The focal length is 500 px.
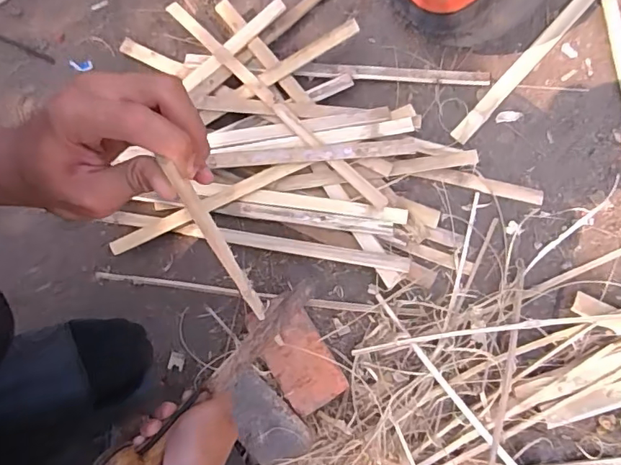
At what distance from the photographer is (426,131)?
0.858 meters

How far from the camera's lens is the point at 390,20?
3.056 feet

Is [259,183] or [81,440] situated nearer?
[81,440]

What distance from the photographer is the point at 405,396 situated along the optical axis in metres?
0.714

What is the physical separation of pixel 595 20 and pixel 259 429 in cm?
90.4

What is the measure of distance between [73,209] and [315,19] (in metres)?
0.732

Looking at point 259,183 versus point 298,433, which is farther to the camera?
point 259,183

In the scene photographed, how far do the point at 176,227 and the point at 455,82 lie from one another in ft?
1.755

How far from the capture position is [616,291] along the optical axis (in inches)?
29.43

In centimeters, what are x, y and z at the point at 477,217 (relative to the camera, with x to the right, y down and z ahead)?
(27.8, -2.4, 80.8)

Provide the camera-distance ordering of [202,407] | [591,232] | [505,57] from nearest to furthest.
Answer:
[202,407] < [591,232] < [505,57]

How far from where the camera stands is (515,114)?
0.851 meters

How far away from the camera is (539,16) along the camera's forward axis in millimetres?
889

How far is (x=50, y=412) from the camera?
467 mm

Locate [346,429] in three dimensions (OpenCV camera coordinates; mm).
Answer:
(54, 288, 715)

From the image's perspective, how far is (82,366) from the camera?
0.493 m

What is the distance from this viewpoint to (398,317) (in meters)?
0.773

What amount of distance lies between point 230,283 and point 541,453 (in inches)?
21.53

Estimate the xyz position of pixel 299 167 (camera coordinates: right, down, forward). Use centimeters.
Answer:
(-1.5, -10.2, 80.4)

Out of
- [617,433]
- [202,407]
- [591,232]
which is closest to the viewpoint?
[202,407]

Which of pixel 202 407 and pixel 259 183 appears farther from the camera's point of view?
pixel 259 183

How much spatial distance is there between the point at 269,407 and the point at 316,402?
0.225 feet

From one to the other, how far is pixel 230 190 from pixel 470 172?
0.395m
